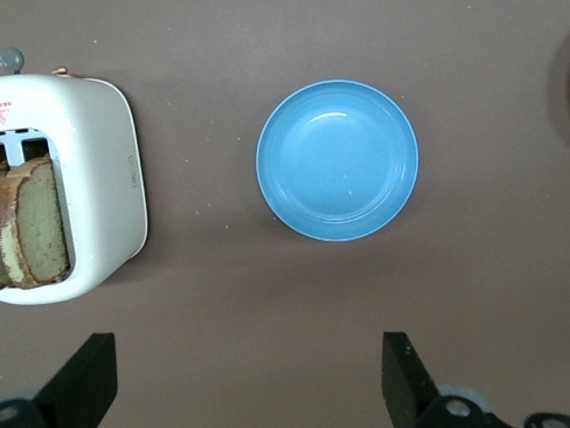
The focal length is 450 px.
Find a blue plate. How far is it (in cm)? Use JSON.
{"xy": [336, 160], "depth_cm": 57.0}
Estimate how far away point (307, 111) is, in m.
0.56
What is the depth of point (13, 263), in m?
0.36
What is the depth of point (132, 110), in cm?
57.3
